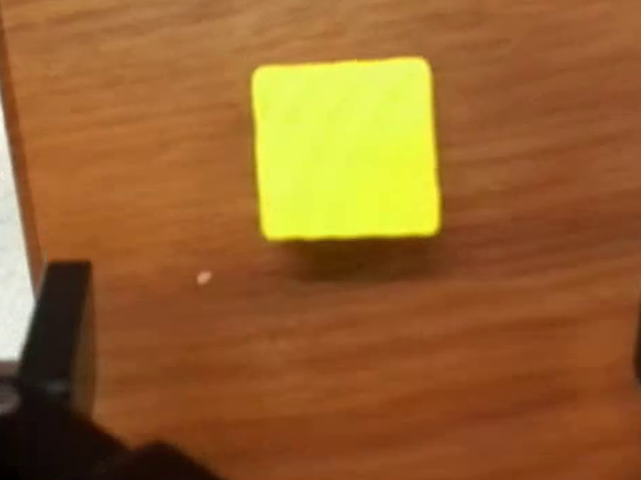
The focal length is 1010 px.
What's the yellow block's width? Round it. 3 centimetres
